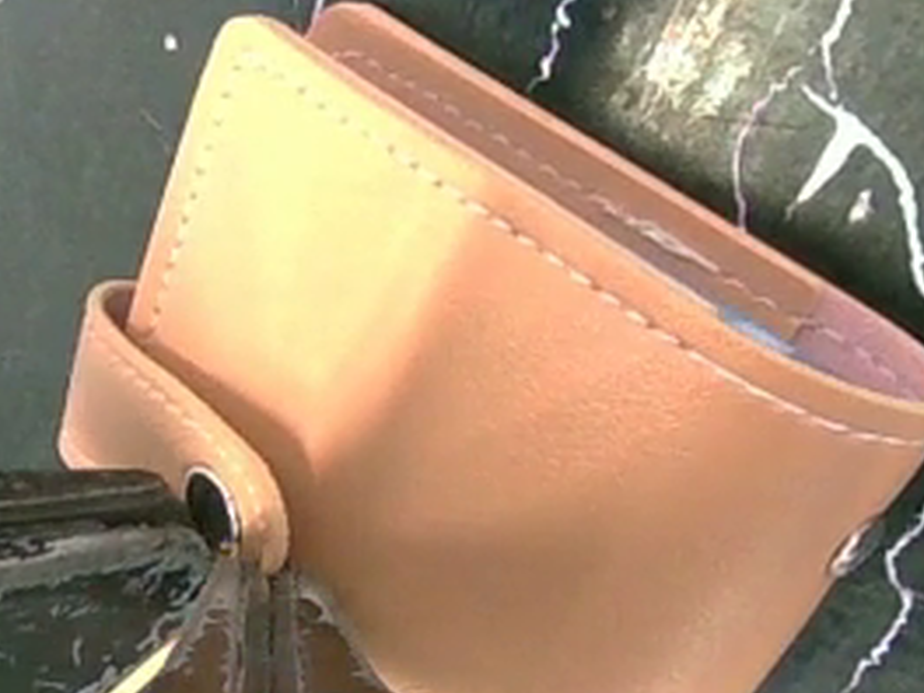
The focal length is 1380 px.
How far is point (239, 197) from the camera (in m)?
0.141
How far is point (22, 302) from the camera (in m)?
0.186
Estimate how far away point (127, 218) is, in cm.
17.1
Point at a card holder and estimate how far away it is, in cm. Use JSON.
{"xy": [575, 442], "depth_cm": 12.4}
